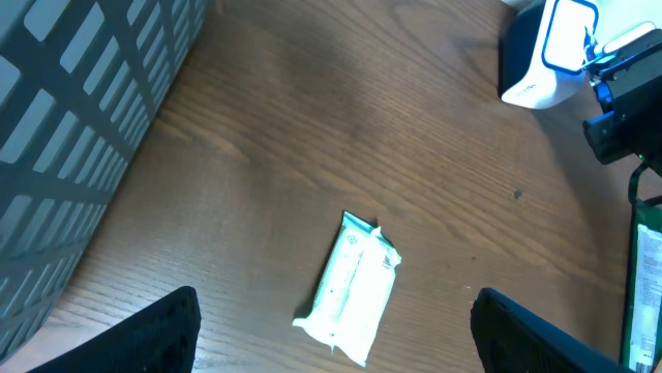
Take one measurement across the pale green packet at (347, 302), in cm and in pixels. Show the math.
Physical size ≈ 12.2 cm
Edges: (328, 344), (380, 233)
Size in the image = √((380 - 328)² + (344 - 233)²) = 123 px
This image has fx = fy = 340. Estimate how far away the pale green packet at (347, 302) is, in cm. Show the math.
Depth = focal length × physical size / size in the image = 340 × 12.2 / 123 = 33.7 cm
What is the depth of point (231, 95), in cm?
34.2
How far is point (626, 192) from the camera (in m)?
0.52
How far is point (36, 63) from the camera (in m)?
0.10
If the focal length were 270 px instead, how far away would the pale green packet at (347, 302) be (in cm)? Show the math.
Depth = focal length × physical size / size in the image = 270 × 12.2 / 123 = 26.8 cm
